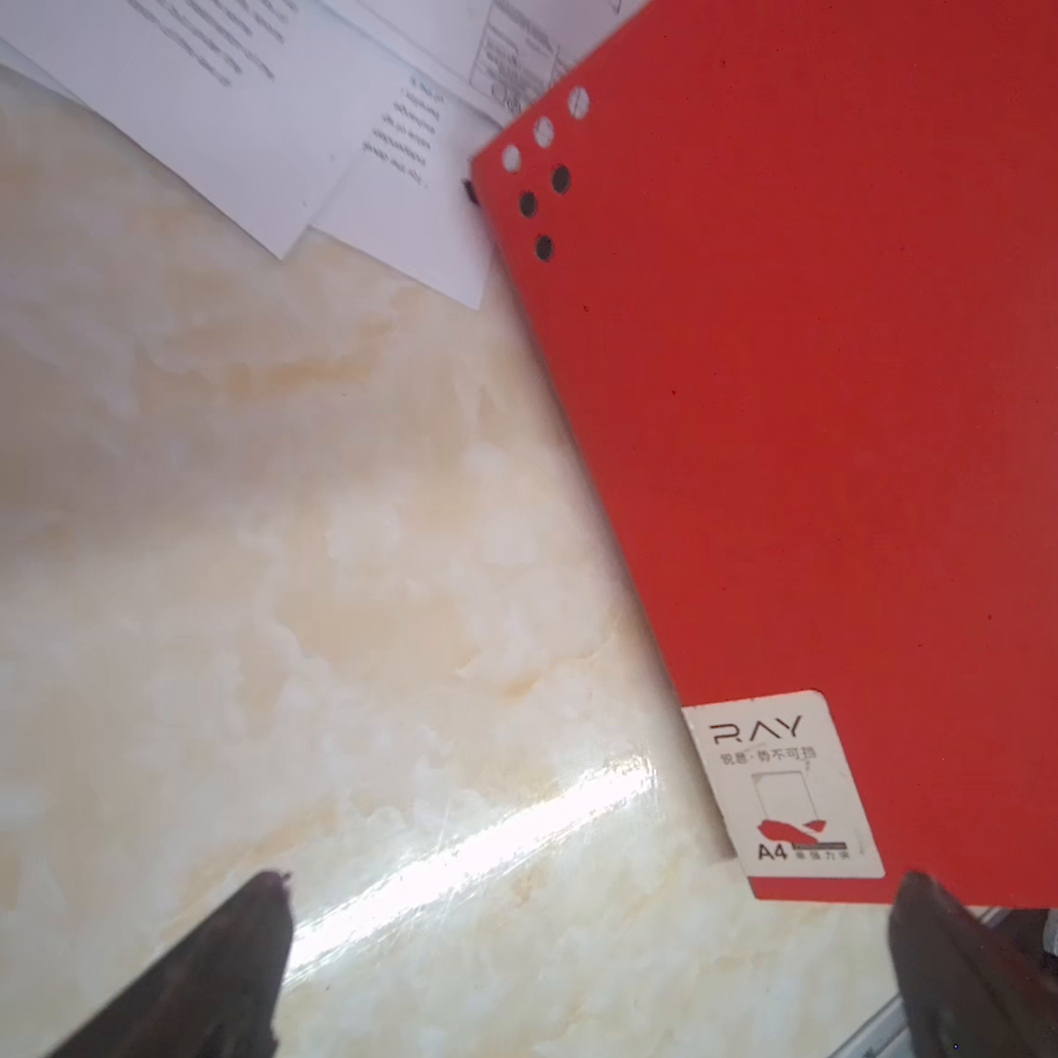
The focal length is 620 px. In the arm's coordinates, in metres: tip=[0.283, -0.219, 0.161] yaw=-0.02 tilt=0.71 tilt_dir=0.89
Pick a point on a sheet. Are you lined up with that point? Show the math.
Sheet: pixel (240, 86)
Where the gripper would land if it went straight down: (387, 737)
Error right in the image ≈ -0.053 m
Error up in the image ≈ 0.205 m
Image right, in the arm's axes = (cos(yaw), sin(yaw)) = (cos(-0.02), sin(-0.02)) = (1.000, -0.020)
Image up, in the arm's axes = (-sin(yaw), cos(yaw)) = (0.020, 1.000)
Move = error right × image right + error up × image up = -0.053 × (1.000, -0.020) + 0.205 × (0.020, 1.000) = (-0.049, 0.206) m
New position = tip + move = (0.283, -0.219) + (-0.049, 0.206) = (0.234, -0.013) m
Distance to move = √((-0.049)² + 0.206²) = 0.212 m
Lined up (within 0.02 m)? 0.212 ≥ 0.02, so no
